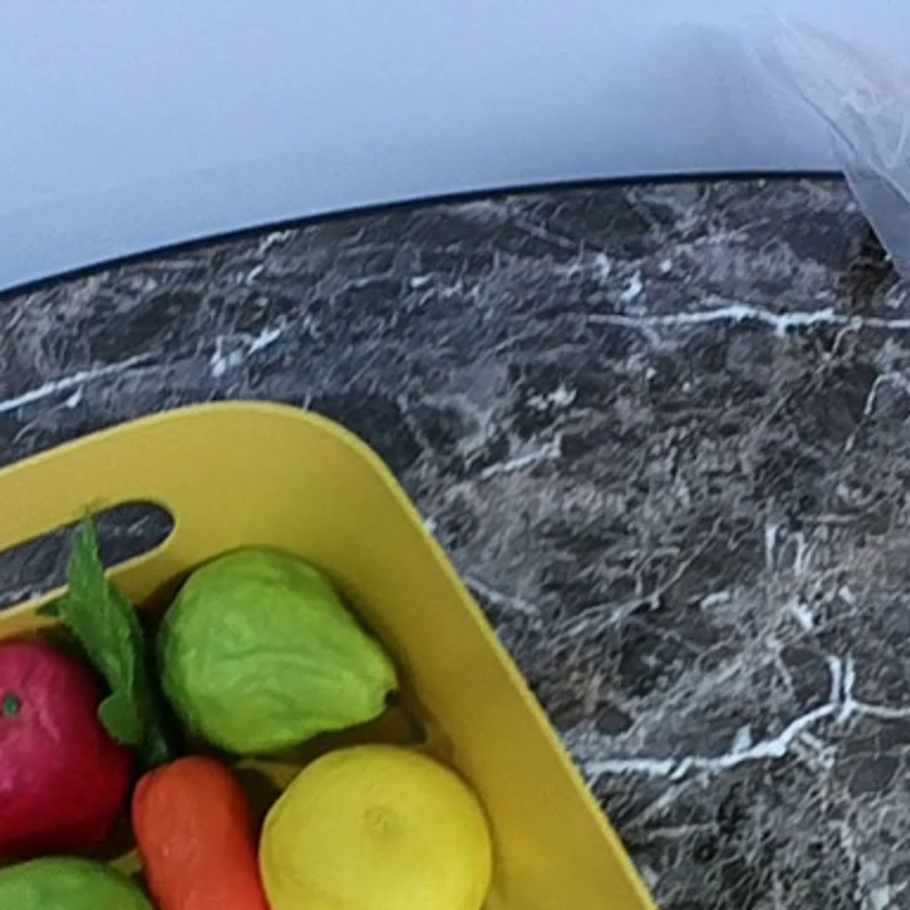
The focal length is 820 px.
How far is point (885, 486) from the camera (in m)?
0.418
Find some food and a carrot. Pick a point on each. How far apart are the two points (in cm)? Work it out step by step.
Food: at (268, 662), depth ≈ 25.2 cm
Carrot: at (195, 832), depth ≈ 24.3 cm
Offset in the image plane ≈ 6.1 cm
Depth offset = 25.2 - 24.3 = 0.9 cm
Distance = sqrt(offset in the image plane^2 + depth offset^2) = sqrt(6.1^2 + 0.9^2) = 6.2 cm
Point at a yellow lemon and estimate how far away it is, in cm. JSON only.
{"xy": [373, 840], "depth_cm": 22.5}
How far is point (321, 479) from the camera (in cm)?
25.6
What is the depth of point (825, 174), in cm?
59.7
